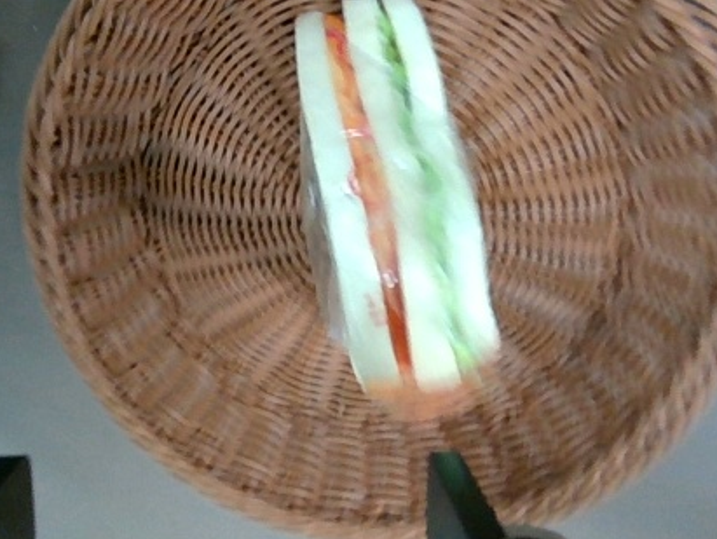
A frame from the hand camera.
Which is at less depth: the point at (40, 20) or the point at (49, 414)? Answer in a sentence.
The closer one is the point at (40, 20).
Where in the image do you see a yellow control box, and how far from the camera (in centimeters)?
I don't see any yellow control box in this image.
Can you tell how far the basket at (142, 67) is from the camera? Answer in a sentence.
It's 28.2 cm away.
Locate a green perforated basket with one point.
No green perforated basket in view, so I can't say.
